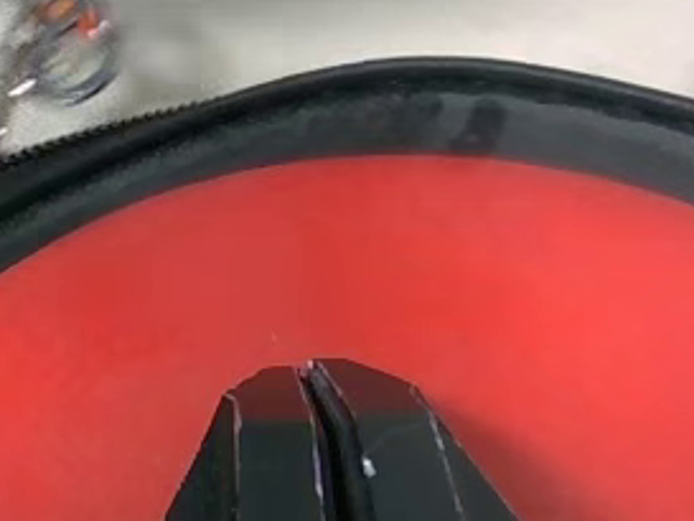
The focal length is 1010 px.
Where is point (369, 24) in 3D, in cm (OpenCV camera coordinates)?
(0.3, -3.7, 16.3)

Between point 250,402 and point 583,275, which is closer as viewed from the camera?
point 250,402

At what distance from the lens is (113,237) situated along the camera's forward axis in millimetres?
114

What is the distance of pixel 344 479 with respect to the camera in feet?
0.256

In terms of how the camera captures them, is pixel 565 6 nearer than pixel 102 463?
No

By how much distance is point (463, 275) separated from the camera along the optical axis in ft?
0.392

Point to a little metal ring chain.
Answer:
(49, 34)

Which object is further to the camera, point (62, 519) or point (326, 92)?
point (326, 92)

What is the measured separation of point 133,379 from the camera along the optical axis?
0.345 ft

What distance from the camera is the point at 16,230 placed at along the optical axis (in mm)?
114

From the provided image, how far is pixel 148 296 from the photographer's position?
111 millimetres

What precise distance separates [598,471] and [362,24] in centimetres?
8.4

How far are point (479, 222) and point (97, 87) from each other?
0.059 metres

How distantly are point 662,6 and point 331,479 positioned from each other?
117 millimetres

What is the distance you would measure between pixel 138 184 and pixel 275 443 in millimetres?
50

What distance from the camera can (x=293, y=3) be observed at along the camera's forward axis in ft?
0.539

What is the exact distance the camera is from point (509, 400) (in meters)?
0.111

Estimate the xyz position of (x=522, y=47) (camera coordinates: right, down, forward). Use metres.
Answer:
(0.027, -0.033, 0.161)
